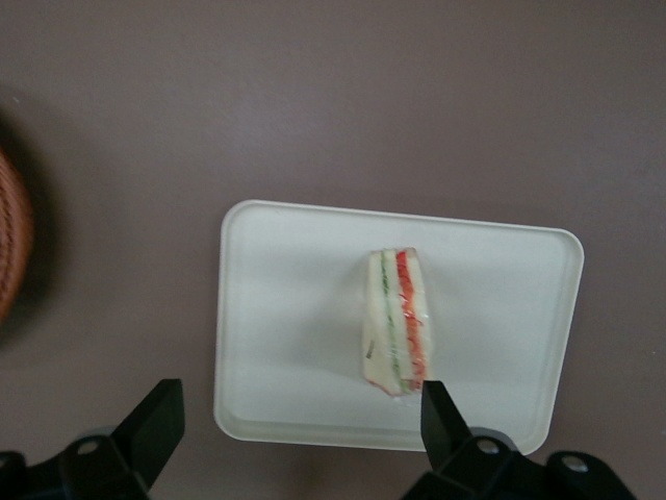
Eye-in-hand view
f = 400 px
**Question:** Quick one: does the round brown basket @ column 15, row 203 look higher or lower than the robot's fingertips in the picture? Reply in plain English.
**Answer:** The round brown basket @ column 15, row 203 is higher in the picture.

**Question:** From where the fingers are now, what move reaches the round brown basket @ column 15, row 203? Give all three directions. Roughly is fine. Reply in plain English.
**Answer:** 26 cm left, 7 cm up and 20 cm forward to reach the round brown basket.

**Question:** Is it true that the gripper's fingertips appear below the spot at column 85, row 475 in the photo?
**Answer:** No.

